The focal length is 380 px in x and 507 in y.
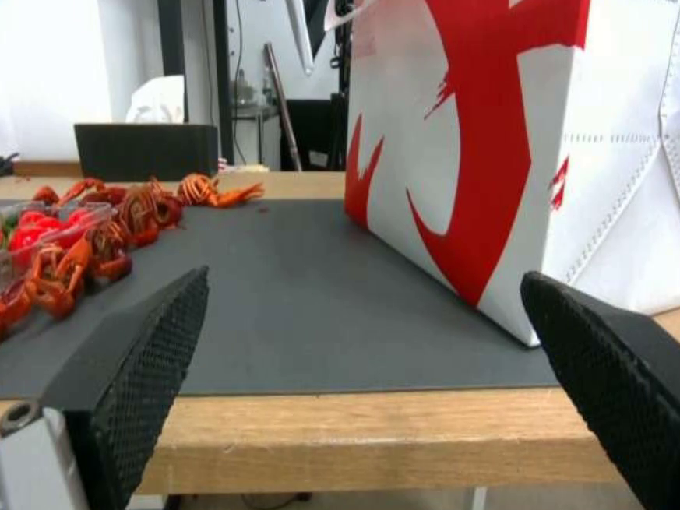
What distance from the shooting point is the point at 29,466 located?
0.060 metres

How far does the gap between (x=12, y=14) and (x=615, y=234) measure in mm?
985

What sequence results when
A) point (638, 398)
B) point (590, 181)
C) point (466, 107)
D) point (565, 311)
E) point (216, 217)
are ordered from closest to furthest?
point (638, 398)
point (565, 311)
point (590, 181)
point (466, 107)
point (216, 217)

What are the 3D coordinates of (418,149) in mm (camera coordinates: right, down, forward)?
(65, -66, 317)

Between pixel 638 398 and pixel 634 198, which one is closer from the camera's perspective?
pixel 638 398

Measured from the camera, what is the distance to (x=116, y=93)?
787 mm

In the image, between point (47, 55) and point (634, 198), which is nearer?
point (634, 198)

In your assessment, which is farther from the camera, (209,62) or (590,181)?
(209,62)

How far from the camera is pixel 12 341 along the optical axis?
237 millimetres

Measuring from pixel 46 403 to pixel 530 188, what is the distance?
23.5 cm

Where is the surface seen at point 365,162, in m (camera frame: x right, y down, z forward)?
(0.027, -0.075, 0.409)

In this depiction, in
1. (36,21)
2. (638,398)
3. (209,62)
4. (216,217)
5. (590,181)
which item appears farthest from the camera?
(209,62)

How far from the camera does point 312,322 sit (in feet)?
0.859

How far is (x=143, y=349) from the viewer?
0.083 m

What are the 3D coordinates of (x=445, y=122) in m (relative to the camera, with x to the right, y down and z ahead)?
(0.078, -0.074, 0.284)

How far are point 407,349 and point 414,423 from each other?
5.7 centimetres

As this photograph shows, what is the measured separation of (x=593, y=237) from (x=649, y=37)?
3.51 inches

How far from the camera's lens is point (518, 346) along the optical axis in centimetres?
23.7

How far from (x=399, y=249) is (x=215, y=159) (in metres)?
0.525

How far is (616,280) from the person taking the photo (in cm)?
25.3

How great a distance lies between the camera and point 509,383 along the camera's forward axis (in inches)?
8.11

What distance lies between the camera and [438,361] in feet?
0.734

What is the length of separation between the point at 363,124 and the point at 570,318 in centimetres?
33.5
